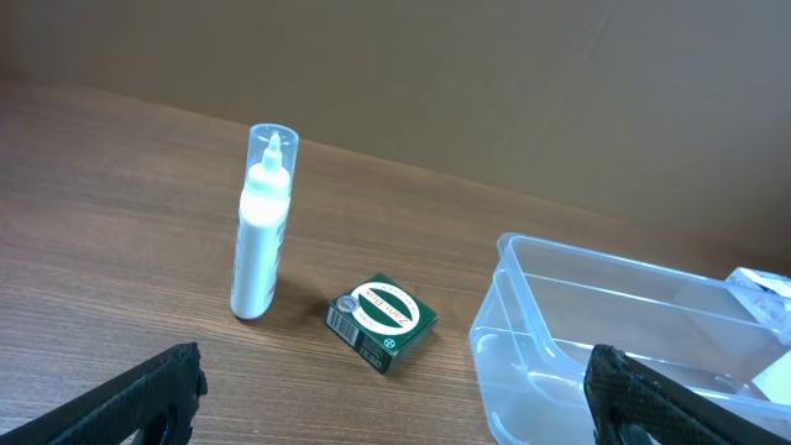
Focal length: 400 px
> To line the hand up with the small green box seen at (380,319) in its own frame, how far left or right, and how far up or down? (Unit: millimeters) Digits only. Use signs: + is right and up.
(-12, -123)
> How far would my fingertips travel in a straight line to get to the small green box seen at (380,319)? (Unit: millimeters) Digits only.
207
